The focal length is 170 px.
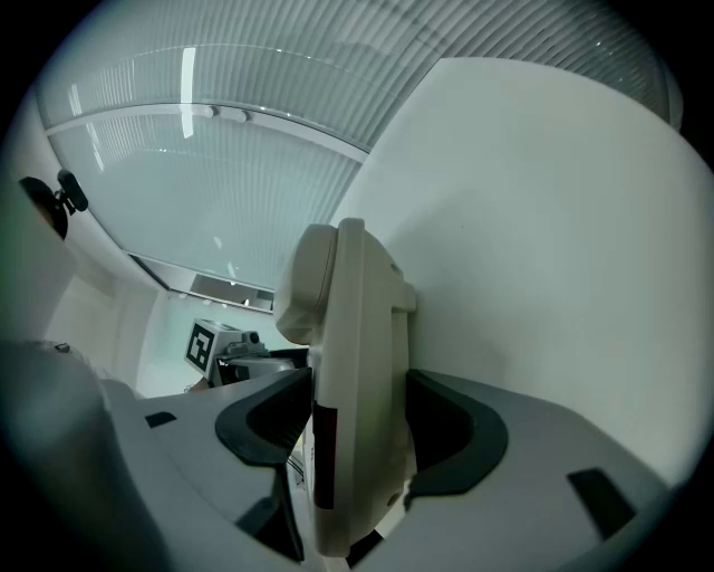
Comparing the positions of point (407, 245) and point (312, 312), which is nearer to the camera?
point (312, 312)

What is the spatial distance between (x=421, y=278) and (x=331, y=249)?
0.245 ft

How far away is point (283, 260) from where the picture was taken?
2.730 feet

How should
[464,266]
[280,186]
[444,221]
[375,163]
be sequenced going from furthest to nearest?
[280,186]
[375,163]
[444,221]
[464,266]

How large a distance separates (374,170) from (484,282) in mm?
298

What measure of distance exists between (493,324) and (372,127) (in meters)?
0.48

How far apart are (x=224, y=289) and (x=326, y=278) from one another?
2.32 meters

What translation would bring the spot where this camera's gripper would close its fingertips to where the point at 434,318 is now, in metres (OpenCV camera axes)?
(0.059, -0.030, 0.000)

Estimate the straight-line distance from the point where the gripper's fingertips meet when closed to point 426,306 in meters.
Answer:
0.07

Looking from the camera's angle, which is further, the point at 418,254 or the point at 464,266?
the point at 418,254

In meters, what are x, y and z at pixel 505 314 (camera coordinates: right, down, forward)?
(0.071, 0.015, 0.065)

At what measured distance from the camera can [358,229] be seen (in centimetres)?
9.8

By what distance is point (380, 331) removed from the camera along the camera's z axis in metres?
0.09

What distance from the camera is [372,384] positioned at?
8.0 cm

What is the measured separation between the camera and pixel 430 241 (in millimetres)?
127

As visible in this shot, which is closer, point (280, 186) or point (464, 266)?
point (464, 266)

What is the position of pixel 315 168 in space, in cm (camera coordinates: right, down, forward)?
(-12.4, -33.6, 42.4)

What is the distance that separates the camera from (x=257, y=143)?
34.0 centimetres

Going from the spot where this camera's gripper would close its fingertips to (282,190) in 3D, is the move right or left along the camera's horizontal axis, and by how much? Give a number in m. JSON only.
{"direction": "left", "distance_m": 0.238}

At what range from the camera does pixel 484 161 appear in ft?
0.27

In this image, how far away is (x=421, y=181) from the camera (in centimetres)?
14.8

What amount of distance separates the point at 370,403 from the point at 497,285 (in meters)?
0.09

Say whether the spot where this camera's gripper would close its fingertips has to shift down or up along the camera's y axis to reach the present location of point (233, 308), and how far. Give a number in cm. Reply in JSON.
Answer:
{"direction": "down", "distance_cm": 23.0}

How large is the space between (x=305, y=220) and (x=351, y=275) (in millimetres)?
598

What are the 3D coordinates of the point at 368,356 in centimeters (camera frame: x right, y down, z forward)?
(0.6, 3.8, 8.4)

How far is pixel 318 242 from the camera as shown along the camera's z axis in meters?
0.10

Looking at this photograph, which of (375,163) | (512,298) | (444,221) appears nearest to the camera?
(512,298)
